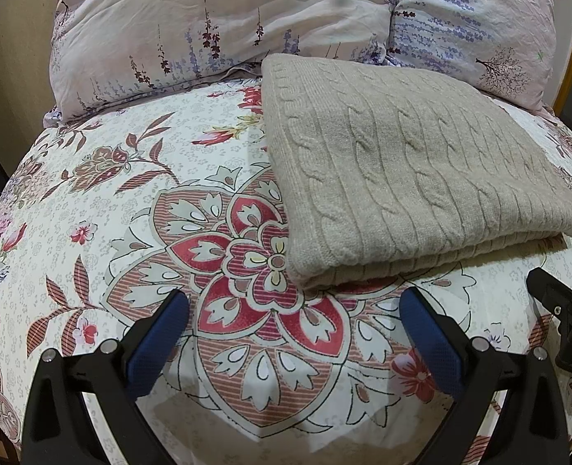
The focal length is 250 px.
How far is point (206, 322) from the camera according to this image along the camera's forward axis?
105 mm

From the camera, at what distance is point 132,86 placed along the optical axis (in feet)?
0.80

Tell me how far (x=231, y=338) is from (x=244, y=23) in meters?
0.30

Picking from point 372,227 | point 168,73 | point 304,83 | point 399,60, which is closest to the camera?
point 372,227

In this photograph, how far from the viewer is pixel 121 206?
15.1 centimetres

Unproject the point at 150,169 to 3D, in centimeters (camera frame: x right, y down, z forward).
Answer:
(-10.5, -4.7, 17.3)

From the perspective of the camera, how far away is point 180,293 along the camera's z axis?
0.336 feet

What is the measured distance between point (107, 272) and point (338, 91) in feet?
0.55

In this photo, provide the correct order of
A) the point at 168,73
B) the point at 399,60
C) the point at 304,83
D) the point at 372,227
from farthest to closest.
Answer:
the point at 399,60 > the point at 168,73 > the point at 304,83 > the point at 372,227

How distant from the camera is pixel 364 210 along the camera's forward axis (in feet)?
0.31

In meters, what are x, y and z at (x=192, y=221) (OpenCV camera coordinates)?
(-0.055, -0.006, 0.141)

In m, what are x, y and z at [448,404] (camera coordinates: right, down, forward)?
(0.070, 0.076, 0.074)

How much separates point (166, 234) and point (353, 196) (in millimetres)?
105

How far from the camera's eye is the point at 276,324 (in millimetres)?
104

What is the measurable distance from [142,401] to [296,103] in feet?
0.53

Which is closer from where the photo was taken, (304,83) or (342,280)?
(342,280)

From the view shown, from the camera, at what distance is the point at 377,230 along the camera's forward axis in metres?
0.09

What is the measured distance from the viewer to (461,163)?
0.363 ft

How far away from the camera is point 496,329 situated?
8.9 cm

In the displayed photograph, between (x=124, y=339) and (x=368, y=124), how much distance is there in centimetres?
13.7

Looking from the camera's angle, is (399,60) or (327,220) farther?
(399,60)

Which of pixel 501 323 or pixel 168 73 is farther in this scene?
pixel 168 73

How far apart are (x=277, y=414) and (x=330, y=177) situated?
98 millimetres
